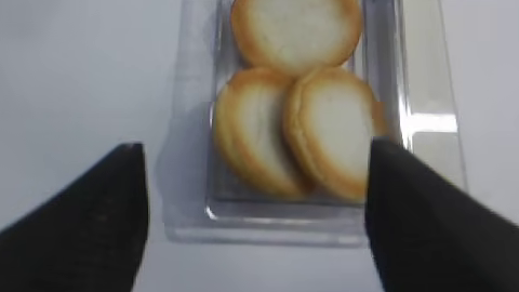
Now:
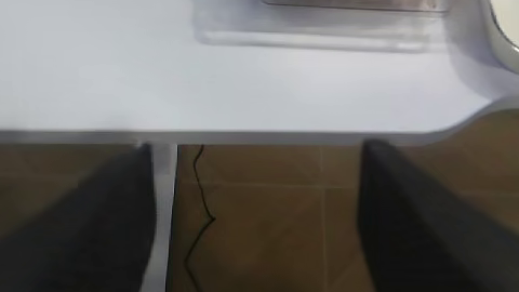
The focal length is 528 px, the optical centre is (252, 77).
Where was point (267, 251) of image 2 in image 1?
hidden
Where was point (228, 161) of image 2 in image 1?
hidden
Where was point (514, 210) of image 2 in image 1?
hidden
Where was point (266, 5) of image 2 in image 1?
[227, 198]
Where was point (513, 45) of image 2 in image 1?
hidden
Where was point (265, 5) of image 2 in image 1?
[226, 198]
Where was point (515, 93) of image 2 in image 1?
hidden
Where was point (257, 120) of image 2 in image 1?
out of view
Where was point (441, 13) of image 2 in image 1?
hidden
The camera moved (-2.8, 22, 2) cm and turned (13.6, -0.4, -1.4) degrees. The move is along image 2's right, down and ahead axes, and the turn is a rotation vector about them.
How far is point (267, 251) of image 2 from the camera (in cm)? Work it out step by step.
In image 1: hidden, so can't triangulate
Depth ≈ 109.7 cm
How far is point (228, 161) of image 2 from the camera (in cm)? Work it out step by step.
In image 1: hidden, so can't triangulate
Depth ≈ 120.5 cm
